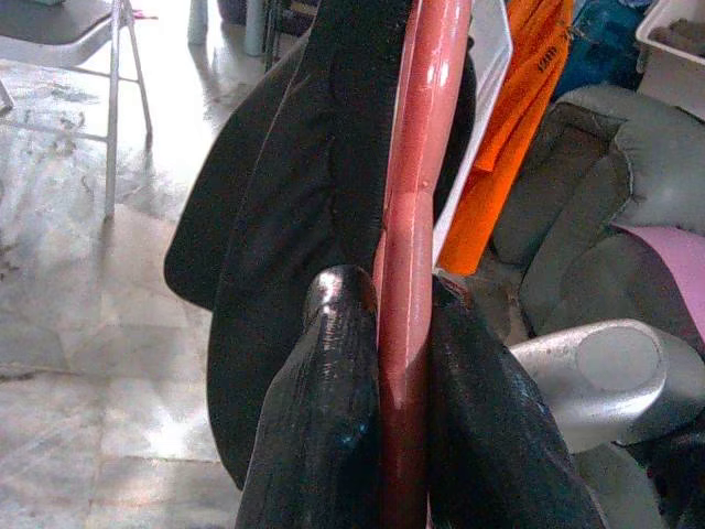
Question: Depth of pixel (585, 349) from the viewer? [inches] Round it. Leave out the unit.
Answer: 13

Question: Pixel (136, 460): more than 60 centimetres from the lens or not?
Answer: Yes

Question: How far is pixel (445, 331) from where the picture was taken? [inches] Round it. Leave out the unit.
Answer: 3

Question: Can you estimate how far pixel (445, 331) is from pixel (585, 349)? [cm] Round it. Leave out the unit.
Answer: 30

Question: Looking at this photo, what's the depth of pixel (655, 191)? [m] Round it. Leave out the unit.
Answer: 0.89

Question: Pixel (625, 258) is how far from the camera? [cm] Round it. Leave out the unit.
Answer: 87

